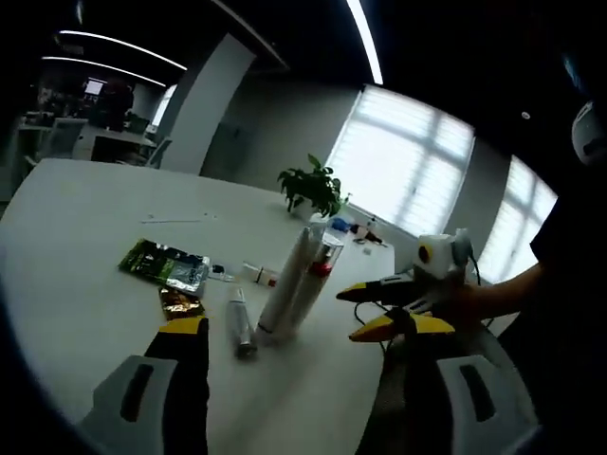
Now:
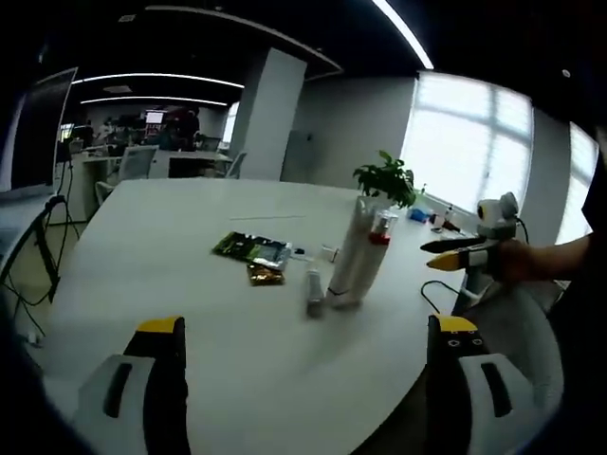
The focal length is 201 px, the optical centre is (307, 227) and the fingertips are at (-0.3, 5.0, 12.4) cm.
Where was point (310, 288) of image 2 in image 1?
[238, 325]
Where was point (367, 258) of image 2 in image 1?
[306, 289]
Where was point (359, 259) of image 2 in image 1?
[299, 291]
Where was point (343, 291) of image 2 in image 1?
[277, 329]
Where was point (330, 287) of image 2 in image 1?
[261, 323]
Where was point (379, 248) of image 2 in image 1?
[320, 279]
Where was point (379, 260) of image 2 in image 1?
[318, 290]
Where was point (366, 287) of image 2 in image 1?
[301, 319]
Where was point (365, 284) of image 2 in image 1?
[300, 317]
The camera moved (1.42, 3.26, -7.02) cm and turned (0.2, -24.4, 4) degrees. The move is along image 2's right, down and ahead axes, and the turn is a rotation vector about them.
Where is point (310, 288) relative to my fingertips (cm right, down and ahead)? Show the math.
Same point in image 1: (238, 325)
Lens distortion: too large to triangulate
Depth ≈ 31.2 cm
Right of the camera ≈ 0.6 cm
Down from the camera ≈ 9.9 cm
From the fingertips = (right, down, depth) - fingertips = (0.6, 9.9, 31.2) - (-0.3, 5.0, 12.4) = (0.9, 4.9, 18.8) cm
Would the fingertips close on that exact spot? no
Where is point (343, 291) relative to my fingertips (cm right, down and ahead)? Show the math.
Same point in image 1: (277, 329)
Lens distortion: too large to triangulate
Depth ≈ 30.1 cm
Right of the camera ≈ 5.7 cm
Down from the camera ≈ 10.2 cm
From the fingertips = (right, down, depth) - fingertips = (5.7, 10.2, 30.1) - (-0.3, 5.0, 12.4) = (6.0, 5.2, 17.7) cm
Would the fingertips close on that exact spot? no
